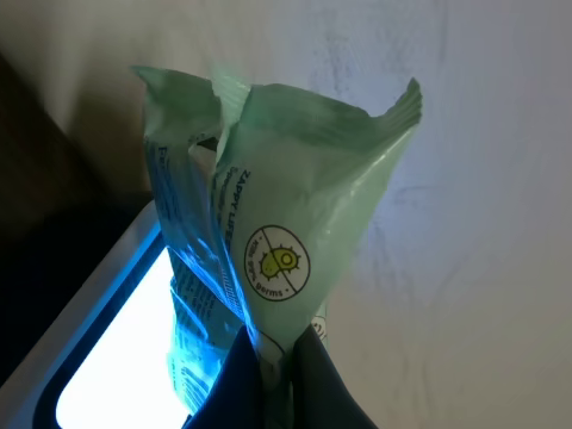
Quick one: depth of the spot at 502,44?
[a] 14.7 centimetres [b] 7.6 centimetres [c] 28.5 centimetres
a
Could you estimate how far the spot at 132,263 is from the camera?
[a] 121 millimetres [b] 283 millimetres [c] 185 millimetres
a
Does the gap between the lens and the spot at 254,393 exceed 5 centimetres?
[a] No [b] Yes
b
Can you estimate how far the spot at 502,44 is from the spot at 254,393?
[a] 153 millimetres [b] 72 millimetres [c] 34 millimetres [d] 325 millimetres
a
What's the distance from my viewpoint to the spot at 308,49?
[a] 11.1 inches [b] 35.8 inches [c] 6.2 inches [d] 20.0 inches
c
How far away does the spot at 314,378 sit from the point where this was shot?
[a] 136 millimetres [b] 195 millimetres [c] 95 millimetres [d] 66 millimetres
d
